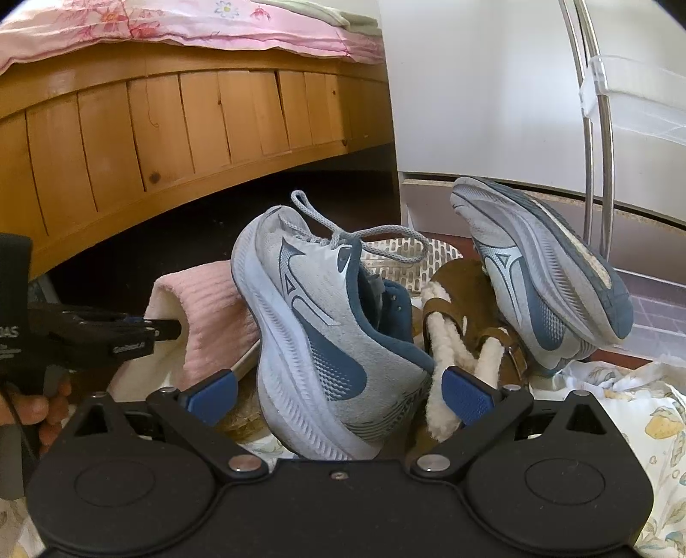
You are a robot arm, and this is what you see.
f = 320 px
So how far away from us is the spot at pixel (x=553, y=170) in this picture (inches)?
15.4in.
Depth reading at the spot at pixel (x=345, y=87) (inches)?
24.0in.
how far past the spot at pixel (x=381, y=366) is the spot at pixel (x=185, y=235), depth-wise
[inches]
24.1in.
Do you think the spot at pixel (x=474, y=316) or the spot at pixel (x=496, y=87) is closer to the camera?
The spot at pixel (x=474, y=316).
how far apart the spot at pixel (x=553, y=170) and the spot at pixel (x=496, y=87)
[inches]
6.2in.
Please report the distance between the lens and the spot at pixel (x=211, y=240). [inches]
29.2in.
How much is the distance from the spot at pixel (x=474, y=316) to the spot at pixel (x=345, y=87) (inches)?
24.4in.
